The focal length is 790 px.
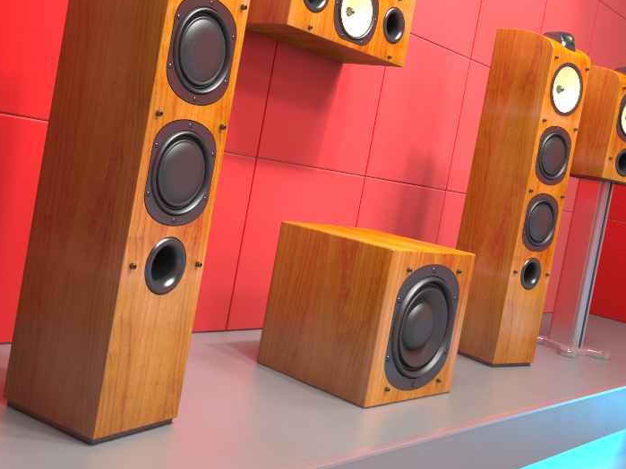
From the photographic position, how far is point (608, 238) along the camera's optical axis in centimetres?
406

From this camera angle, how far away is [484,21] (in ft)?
9.69

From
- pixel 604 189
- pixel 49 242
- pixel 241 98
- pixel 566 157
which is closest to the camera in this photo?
pixel 49 242

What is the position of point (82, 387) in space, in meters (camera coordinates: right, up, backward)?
(-0.38, -0.25, -1.32)

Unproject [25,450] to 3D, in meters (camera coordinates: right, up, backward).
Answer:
(-0.44, -0.33, -1.25)

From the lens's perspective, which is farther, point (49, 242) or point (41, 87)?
point (41, 87)

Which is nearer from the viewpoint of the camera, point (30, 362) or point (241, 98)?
point (30, 362)

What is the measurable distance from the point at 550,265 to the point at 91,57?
1.67 metres

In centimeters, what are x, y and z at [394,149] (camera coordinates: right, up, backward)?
(28, 29, -269)

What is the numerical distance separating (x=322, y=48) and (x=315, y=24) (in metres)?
0.22

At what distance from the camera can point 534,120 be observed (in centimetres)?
236

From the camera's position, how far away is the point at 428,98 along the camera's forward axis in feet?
9.12

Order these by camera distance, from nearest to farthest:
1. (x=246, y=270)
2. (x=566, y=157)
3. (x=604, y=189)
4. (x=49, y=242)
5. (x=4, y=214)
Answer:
(x=49, y=242) < (x=4, y=214) < (x=246, y=270) < (x=566, y=157) < (x=604, y=189)

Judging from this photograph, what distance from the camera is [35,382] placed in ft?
4.52

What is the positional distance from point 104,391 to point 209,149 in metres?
0.44

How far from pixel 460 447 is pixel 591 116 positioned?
1.54 meters

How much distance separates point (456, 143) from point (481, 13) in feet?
1.62

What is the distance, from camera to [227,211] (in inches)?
86.0

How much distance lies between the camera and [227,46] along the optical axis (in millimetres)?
1381

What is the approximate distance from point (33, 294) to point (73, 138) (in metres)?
0.28

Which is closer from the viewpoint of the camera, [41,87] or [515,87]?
[41,87]

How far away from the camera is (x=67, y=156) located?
4.43 feet

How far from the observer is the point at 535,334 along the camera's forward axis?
2520mm
